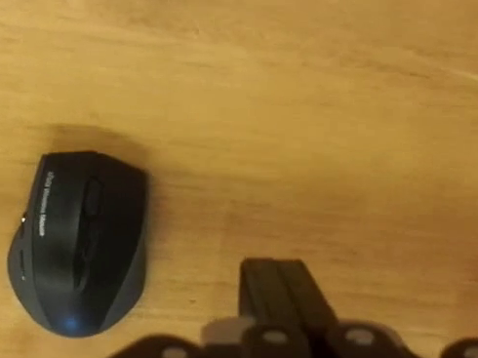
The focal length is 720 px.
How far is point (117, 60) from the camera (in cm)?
34.1
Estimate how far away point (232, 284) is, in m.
0.394
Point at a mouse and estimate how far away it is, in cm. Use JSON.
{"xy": [78, 245], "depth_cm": 33.6}
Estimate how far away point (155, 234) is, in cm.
37.8
